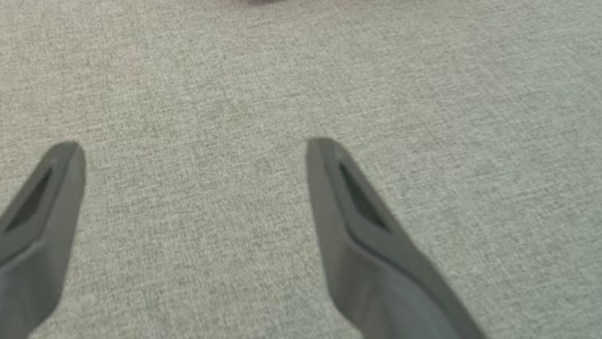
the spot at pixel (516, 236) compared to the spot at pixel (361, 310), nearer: the spot at pixel (361, 310)
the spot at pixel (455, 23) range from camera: 27.8 cm
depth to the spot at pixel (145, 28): 25.2 cm
